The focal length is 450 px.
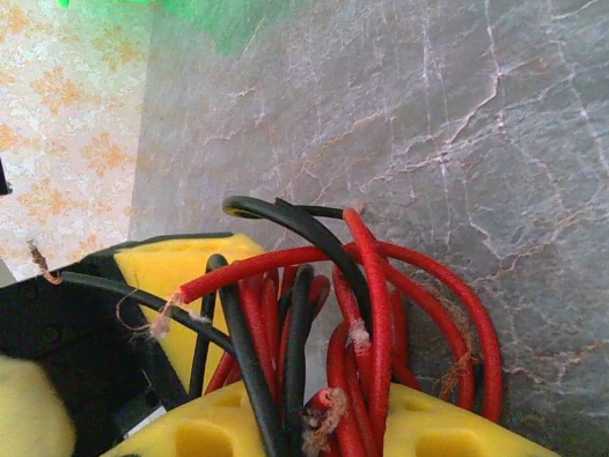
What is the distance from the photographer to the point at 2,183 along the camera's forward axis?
0.153 meters

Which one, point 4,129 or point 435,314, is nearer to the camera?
point 435,314

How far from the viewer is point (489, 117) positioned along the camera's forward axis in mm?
101

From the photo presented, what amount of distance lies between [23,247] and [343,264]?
24.76 inches

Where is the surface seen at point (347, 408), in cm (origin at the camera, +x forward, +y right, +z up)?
(6.8, 0.7, -2.7)

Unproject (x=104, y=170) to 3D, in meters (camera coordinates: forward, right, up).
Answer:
(0.630, -0.269, 0.078)

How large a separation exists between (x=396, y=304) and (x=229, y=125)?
7.15 inches

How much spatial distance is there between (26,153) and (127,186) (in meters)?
0.124

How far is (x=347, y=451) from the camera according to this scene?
0.203 ft

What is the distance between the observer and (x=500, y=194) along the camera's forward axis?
96 millimetres

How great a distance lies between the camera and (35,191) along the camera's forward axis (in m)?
0.596

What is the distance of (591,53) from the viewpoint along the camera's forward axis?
82 millimetres

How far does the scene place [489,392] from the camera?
0.089 m

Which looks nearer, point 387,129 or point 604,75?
point 604,75

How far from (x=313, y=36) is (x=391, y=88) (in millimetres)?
65

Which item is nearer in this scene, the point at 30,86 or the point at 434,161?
the point at 434,161

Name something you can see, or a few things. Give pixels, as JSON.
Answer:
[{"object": "red-and-black cables", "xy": [398, 281]}]

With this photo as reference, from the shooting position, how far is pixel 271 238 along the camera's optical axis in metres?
0.199
